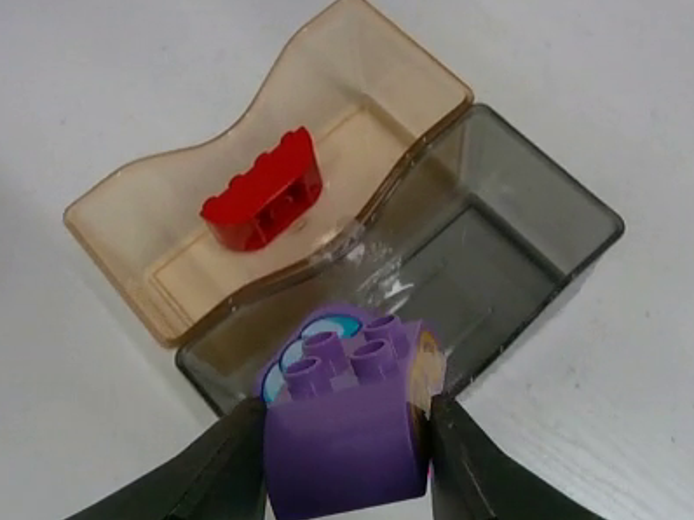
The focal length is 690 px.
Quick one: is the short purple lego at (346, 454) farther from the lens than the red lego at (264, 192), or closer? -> closer
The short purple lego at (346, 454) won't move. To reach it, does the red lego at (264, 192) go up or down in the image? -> down
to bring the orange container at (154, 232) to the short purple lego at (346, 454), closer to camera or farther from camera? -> closer
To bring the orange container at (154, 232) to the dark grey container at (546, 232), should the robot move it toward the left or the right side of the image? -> right
